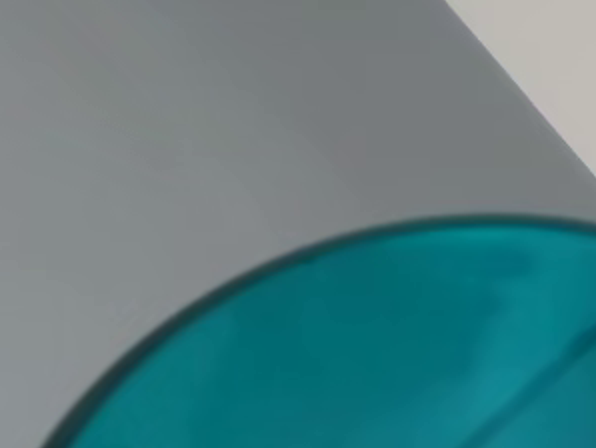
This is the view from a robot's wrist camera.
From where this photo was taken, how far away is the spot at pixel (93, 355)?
Around 456 millimetres.
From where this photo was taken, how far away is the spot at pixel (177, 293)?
Around 464 millimetres.
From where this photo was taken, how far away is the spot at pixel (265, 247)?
Around 471 millimetres.
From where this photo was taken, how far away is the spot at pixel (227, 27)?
Around 474 millimetres.
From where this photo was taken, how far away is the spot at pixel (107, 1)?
Around 468 millimetres.
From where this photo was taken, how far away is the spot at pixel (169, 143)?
Around 467 millimetres.
